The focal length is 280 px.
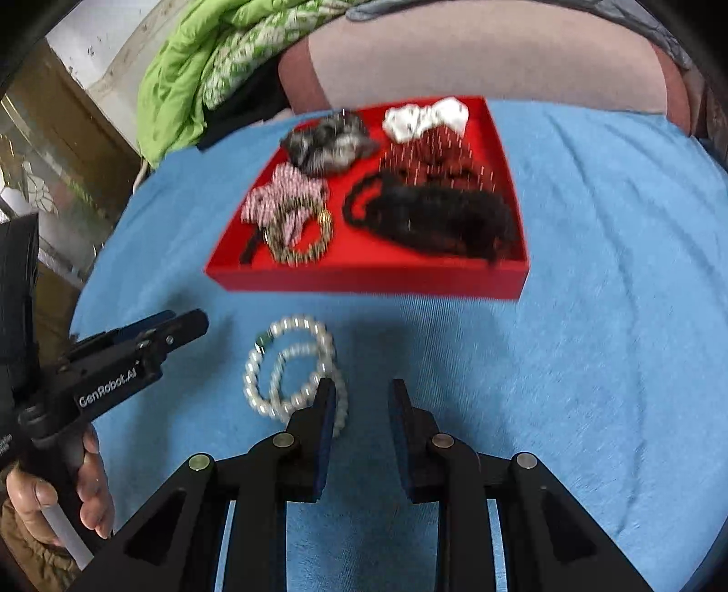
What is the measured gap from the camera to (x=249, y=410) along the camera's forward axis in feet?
0.567

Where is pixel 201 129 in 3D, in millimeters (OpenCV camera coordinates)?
(-372, -438, 475)

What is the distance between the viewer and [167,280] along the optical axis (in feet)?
0.931

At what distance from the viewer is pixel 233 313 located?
21.9 cm

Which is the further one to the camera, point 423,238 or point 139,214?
point 139,214

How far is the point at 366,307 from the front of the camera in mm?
182

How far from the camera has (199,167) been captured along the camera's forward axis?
1.420 ft

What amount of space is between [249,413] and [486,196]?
0.200 m

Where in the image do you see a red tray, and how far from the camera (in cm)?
(364, 280), 17.0 cm

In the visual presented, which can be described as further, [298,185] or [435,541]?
[298,185]

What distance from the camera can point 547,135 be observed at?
203mm

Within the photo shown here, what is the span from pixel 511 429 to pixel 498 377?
29mm

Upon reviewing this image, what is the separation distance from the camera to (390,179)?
199 millimetres

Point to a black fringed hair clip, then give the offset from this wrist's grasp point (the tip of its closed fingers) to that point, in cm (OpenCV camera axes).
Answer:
(436, 218), offset (4.6, -9.4, 2.9)

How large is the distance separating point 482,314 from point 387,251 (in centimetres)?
8.0

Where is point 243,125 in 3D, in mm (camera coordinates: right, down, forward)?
(-245, -399, 456)

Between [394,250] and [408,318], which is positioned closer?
[408,318]

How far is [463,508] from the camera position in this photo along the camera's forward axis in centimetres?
5.1

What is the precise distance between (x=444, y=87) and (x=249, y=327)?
42.8cm
